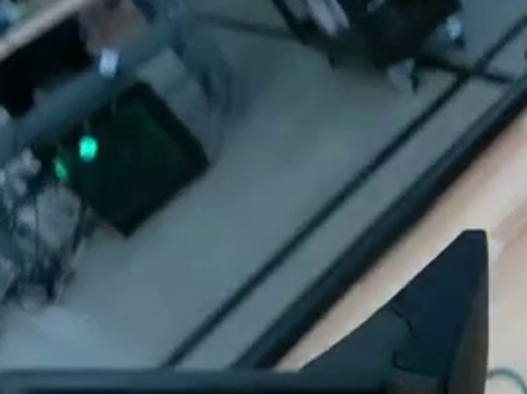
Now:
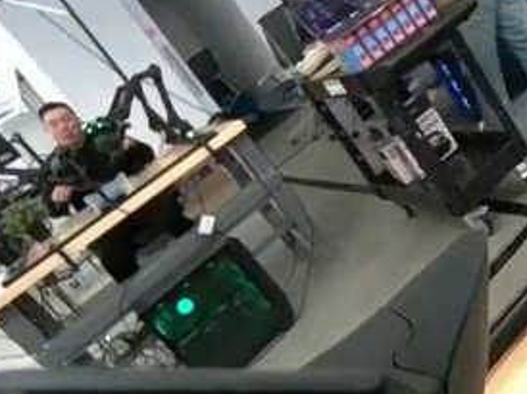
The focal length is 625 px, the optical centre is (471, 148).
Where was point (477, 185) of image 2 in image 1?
[404, 40]
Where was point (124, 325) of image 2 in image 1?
[20, 163]
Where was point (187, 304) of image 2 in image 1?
[90, 150]
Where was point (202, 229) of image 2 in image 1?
[104, 68]
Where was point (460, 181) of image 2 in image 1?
[387, 34]
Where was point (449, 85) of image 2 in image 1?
out of view
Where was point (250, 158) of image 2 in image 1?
out of view
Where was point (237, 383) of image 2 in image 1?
on the gripper
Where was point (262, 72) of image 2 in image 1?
out of view
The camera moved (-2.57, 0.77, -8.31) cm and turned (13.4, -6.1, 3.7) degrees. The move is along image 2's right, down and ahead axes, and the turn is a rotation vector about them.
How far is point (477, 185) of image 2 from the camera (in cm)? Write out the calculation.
Same point in image 1: (404, 40)
Lens distortion: small
With the camera's turn undone = (404, 40) rotated by (-13.4, 6.1, -3.7) degrees = (469, 190)
Parallax in x = 469 - 477 = -8 px, too small to triangulate
Estimated depth ≈ 250.9 cm
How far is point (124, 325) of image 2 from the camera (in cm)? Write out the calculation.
Same point in image 1: (20, 163)
Lens distortion: too large to triangulate
Estimated depth ≈ 253.6 cm
